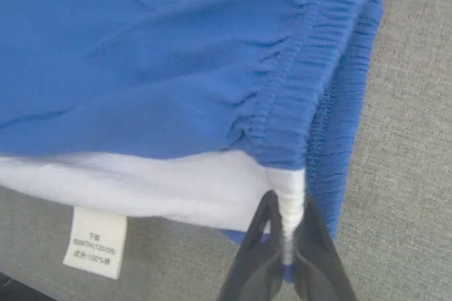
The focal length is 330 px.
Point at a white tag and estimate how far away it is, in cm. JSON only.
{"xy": [95, 242], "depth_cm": 12.9}
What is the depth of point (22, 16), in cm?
15.8
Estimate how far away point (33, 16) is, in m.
0.158
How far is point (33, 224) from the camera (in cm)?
16.6
